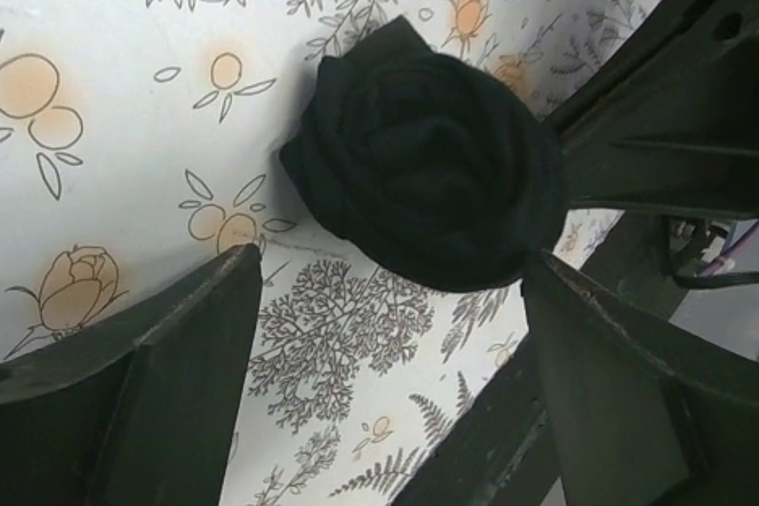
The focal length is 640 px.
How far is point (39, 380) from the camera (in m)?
0.072
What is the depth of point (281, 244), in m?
0.173
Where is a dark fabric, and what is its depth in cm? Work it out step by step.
Pixel: (417, 159)
Endpoints: (316, 90), (550, 247)
Size in the image = √((550 - 316)² + (247 - 90)²) = 282 px
Actual size ≈ 7.2 cm
Distance = focal length × actual size / size in the image = 640 × 7.2 / 282 = 16.3 cm
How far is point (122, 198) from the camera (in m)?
0.138
